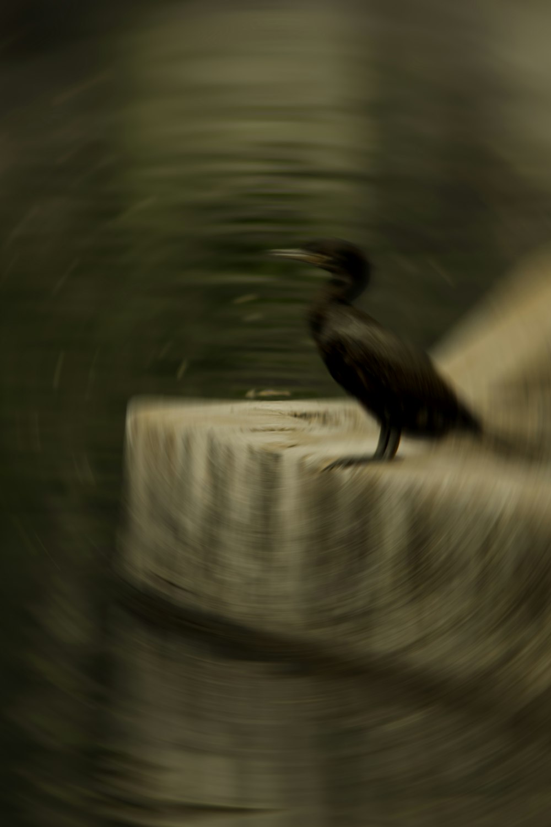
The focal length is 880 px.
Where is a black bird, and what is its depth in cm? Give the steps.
Location: (377, 358)
Endpoints: (304, 246), (426, 436)
Size in pixels = sqrt((426 - 304)^2 + (436 - 246)^2) = 226 px
True size: about 31.0 cm
Distance = focal length * true size / size in pixels = 880 * 31.0 / 226 = 120.7 cm
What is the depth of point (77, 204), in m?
1.61
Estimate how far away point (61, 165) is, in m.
1.58
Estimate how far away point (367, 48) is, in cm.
146.6
